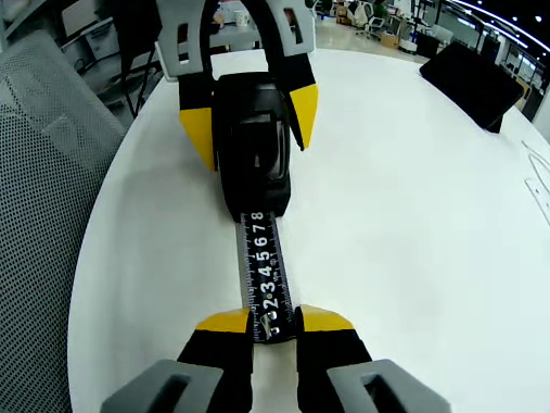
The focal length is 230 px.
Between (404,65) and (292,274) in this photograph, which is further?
(404,65)

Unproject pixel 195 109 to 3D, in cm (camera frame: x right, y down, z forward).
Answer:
(-4.9, -6.0, 12.8)

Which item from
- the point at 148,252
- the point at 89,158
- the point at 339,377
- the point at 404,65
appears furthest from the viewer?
the point at 404,65

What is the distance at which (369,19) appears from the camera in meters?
3.31

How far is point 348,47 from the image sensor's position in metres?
2.77

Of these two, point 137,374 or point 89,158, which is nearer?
point 137,374

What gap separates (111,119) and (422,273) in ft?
1.21

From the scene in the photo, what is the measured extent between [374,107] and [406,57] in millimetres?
4263

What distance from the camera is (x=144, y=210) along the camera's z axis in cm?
16.8

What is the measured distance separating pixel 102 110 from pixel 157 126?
0.09 m

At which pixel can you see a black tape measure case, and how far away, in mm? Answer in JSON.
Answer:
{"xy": [252, 158], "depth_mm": 128}

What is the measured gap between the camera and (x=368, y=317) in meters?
0.12

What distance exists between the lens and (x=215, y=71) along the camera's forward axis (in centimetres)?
34.5

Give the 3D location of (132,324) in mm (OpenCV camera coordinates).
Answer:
(-91, 77, 113)

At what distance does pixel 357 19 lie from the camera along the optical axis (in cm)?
348.8

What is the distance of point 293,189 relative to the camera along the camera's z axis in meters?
0.18

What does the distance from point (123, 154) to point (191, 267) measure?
167 mm

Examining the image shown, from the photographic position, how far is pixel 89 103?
0.629ft

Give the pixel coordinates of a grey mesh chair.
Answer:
[4, 216]
